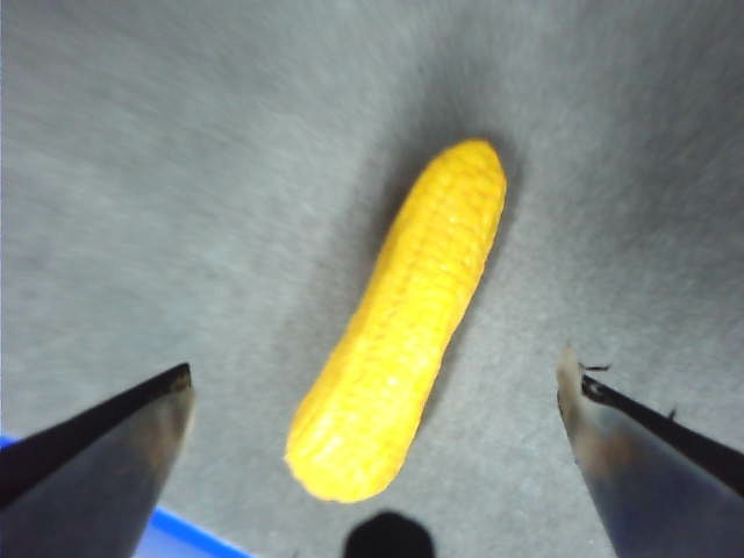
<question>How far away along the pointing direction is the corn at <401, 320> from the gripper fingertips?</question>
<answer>Roughly 4 centimeters</answer>
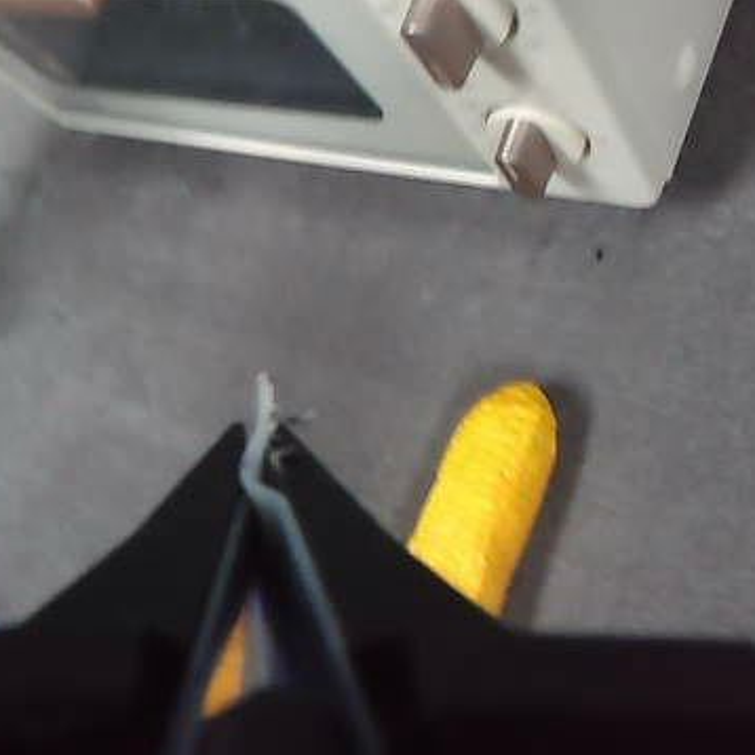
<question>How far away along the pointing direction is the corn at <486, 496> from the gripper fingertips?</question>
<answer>Roughly 17 centimeters</answer>
